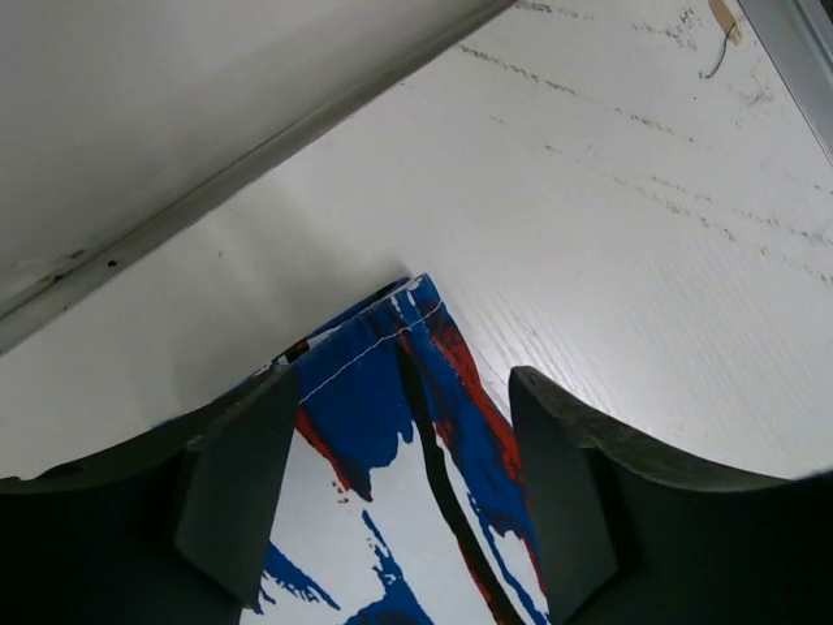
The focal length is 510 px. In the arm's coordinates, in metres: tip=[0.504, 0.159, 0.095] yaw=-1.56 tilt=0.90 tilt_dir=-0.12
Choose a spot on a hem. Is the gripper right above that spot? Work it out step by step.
Hem: at (370, 331)
Where the gripper would land: (382, 358)
Error right in the picture: about -0.005 m
Error up in the picture: about 0.012 m
Picture right, in the arm's axes = (cos(yaw), sin(yaw)) = (cos(-1.56), sin(-1.56)) = (0.011, -1.000)
Picture up, in the arm's axes = (-sin(yaw), cos(yaw)) = (1.000, 0.011)
Move = error right * picture right + error up * picture up = -0.005 * (0.011, -1.000) + 0.012 * (1.000, 0.011) = (0.012, 0.005) m
Target = tip + move = (0.504, 0.159) + (0.012, 0.005) = (0.516, 0.164) m
Length of the move = sqrt(0.012^2 + 0.005^2) = 0.013 m
Lined up (within 0.02 m)? 0.013 < 0.02, so yes
